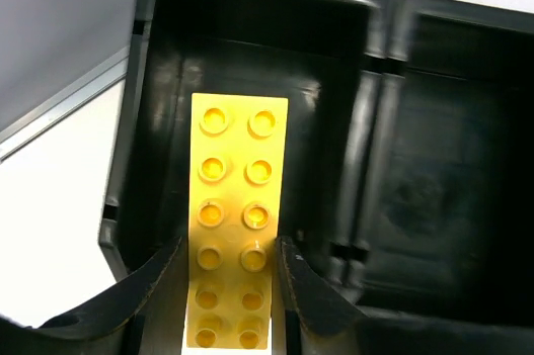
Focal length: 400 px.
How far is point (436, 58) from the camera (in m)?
0.226
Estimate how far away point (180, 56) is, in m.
0.251
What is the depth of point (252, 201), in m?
0.132
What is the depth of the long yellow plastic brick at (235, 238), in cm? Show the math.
Physical size ≈ 8.8 cm
Endpoints: (232, 347), (239, 96)
Apparent size = √((239 − 232)² + (347 − 96)²) = 251 px
Distance = focal length × physical size ÷ apparent size = 400 × 8.8 ÷ 251 = 14.0 cm
